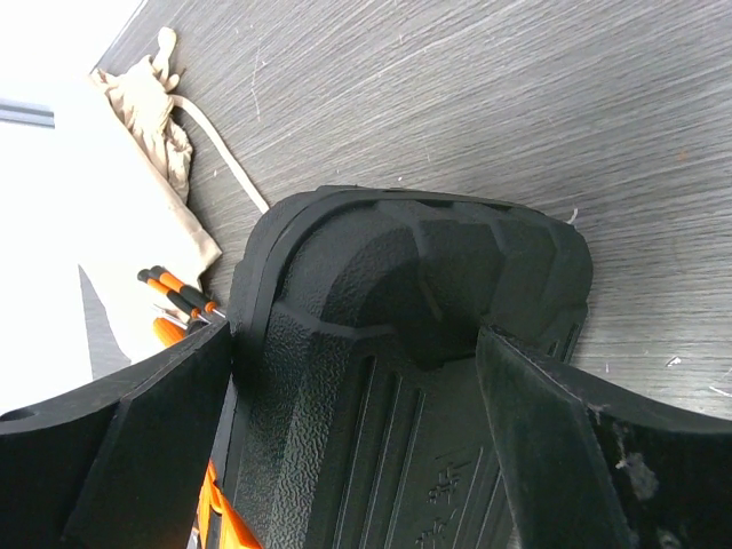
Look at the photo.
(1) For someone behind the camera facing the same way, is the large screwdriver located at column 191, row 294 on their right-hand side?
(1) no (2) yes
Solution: (1)
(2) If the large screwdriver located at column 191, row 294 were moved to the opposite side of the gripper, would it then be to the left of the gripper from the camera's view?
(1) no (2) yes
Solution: (1)
